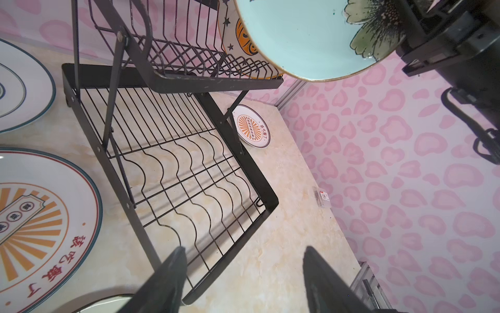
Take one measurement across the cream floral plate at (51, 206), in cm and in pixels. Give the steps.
True size: about 17.4 cm
Edge pixels: (51, 154), (51, 294)
Size in the image = 294 - 154 = 140 px
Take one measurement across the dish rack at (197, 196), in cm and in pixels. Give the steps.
True size: about 33.3 cm
Edge pixels: (102, 167), (279, 75)
Size in the image = sqrt((279 - 102)^2 + (167 - 75)^2) = 199 px
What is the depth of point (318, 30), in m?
0.18
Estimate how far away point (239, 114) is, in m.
0.63
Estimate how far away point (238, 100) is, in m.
0.43
